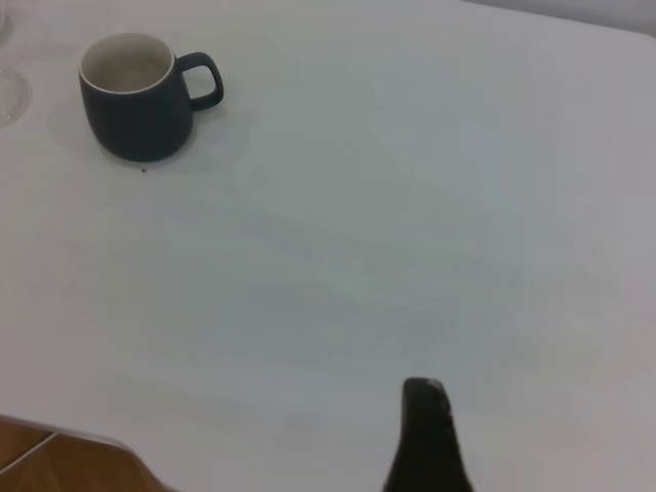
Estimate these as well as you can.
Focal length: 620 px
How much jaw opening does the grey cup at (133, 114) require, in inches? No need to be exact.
The grey cup at (133, 114): about 4in.
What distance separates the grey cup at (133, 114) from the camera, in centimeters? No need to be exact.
The depth is 54cm.
